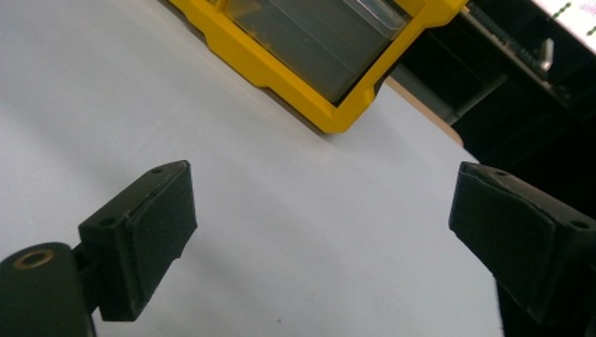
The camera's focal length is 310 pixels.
- Which of these two is further from the camera: the organiser at (331,111), pixel (557,191)? Reply in plain English.
- Looks like pixel (557,191).
- Work out how far pixel (212,24) is from the organiser at (331,111). [centimeters] Reply in plain English.
- 11.1 centimetres or so.
- Based on this photo, what's the distance between pixel (557,191) and pixel (377,211) (centimeters)? Reply in plain English.
- I get 111.4 centimetres.
